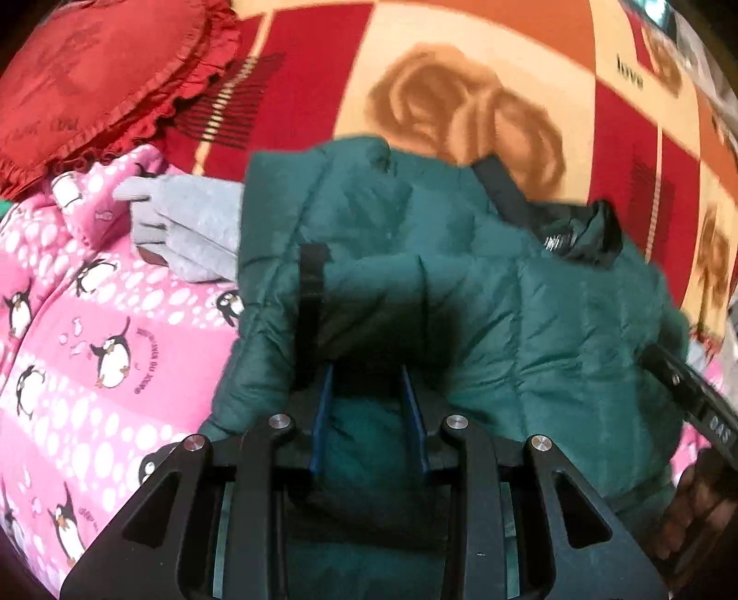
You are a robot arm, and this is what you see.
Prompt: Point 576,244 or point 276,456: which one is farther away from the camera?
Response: point 576,244

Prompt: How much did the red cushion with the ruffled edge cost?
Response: The photo can't show its price.

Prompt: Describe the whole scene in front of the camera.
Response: A folded green quilted jacket lies in the middle, with the black jaws of a gripper in front of it and a gray glove beside it. Around it are pink fabric with a penguin print, a red ruffled cushion, and a patterned blanket in red, orange and cream. Part of a hand and another black tool can be seen at the right edge.

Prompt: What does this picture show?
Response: A black two-jaw gripper is positioned at a folded green quilted jacket on a bed-like surface covered with colorful printed fabrics.

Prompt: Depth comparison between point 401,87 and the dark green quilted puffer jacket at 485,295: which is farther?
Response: point 401,87

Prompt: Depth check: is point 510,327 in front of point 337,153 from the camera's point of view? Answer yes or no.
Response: yes

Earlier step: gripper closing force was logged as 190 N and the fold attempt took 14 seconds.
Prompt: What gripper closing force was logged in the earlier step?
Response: The logged closing force was 190 N.

